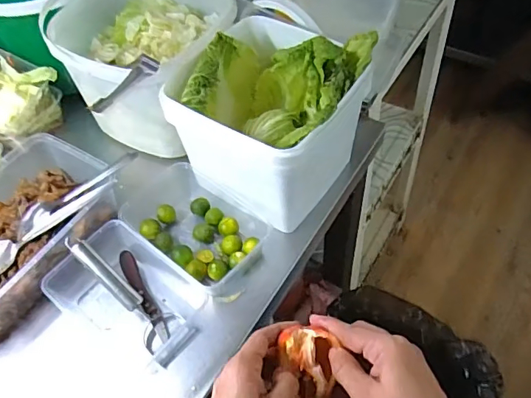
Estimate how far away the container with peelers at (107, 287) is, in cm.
56.0
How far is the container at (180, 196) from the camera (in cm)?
61.9
